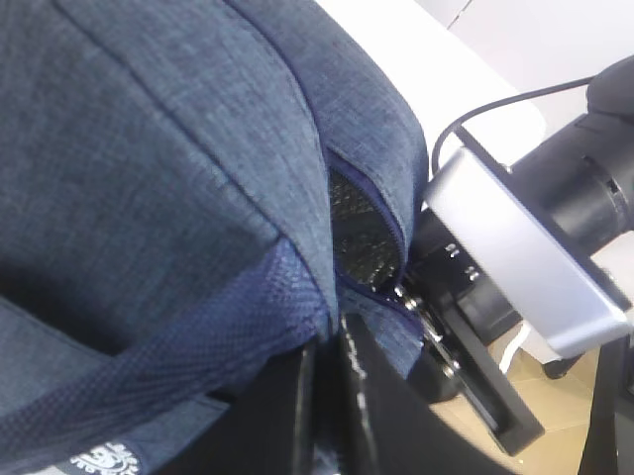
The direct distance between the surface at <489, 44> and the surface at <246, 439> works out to 0.869 m.
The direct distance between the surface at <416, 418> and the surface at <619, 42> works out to 0.859 m.
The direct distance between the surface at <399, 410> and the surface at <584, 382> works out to 1.629 m.
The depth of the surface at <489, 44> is 0.820 m.
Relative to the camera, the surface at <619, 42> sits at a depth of 0.747 m.
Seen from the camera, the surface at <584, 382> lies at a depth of 1.446 m.
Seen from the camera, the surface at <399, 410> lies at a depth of 0.082 m.
